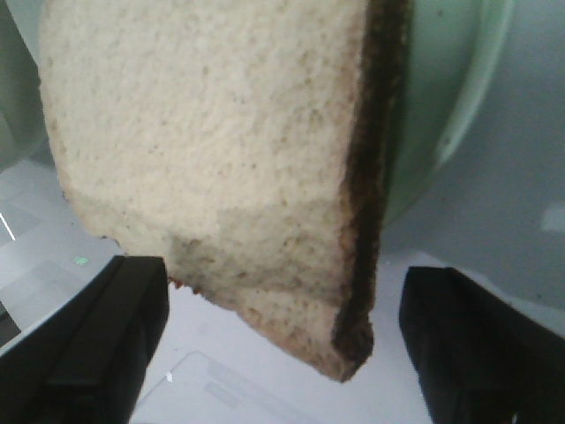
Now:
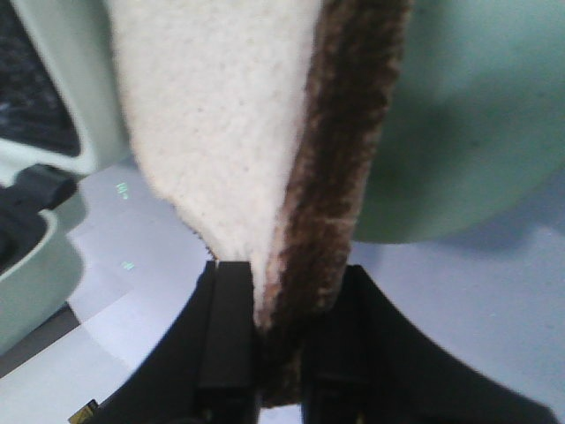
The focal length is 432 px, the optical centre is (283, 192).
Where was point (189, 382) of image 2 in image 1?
on the gripper
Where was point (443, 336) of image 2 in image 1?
hidden
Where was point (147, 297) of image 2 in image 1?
hidden
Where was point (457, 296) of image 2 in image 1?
hidden
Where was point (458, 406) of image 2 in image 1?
on the gripper
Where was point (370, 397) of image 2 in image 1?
on the gripper
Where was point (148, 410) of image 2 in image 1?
on the gripper
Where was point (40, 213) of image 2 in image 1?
out of view
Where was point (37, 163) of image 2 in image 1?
out of view
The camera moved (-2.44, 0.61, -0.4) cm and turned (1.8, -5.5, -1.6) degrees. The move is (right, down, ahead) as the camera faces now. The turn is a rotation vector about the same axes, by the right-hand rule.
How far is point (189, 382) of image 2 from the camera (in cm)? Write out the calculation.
In image 1: it moves with the camera, so can't triangulate
Depth ≈ 7.1 cm
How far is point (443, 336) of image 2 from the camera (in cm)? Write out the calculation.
In image 1: hidden, so can't triangulate
Depth ≈ 18.1 cm
